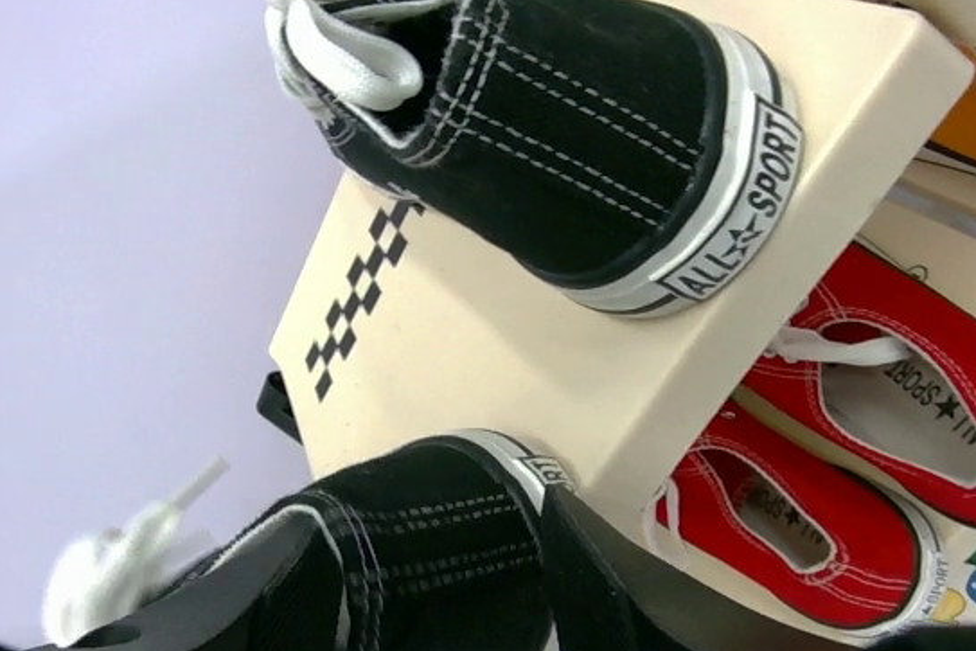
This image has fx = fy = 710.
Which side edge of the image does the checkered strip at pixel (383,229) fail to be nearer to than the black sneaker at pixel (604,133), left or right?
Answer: right
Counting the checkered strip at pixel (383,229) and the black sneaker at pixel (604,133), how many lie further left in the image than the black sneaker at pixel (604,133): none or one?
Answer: one
